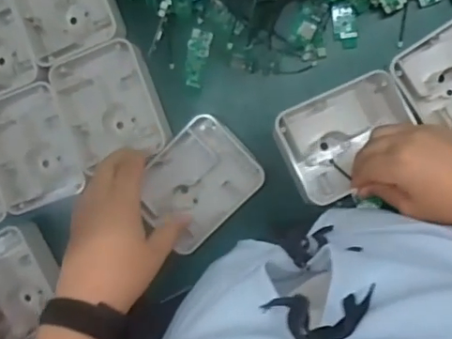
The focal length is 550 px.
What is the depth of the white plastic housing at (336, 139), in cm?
54.6
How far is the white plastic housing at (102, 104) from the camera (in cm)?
60.0
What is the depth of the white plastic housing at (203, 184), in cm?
58.7
